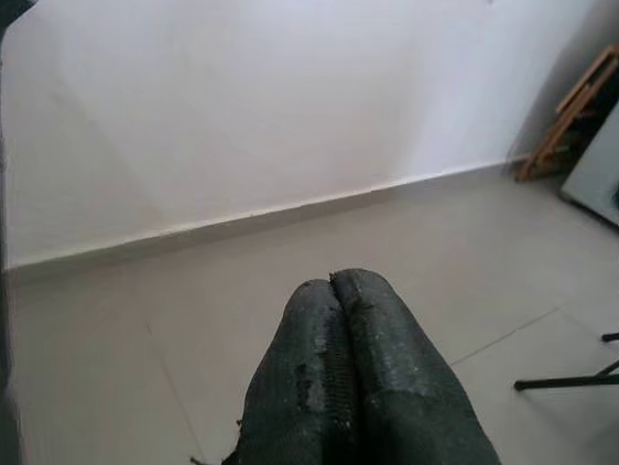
Is it the case that point 373,290 lies farther from the camera than point 166,390?
Answer: nope
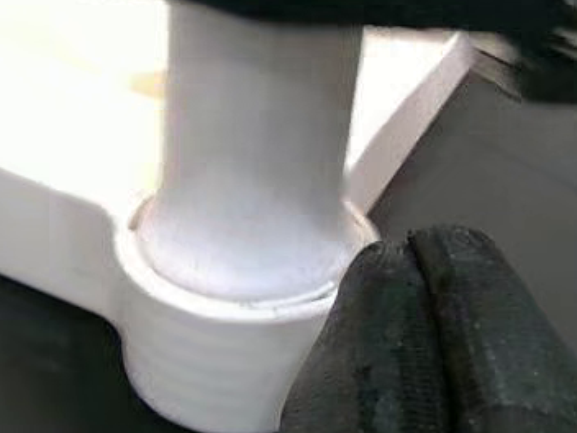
Is it the case that point 576,248 lies farther from the camera than point 5,286?
Answer: yep
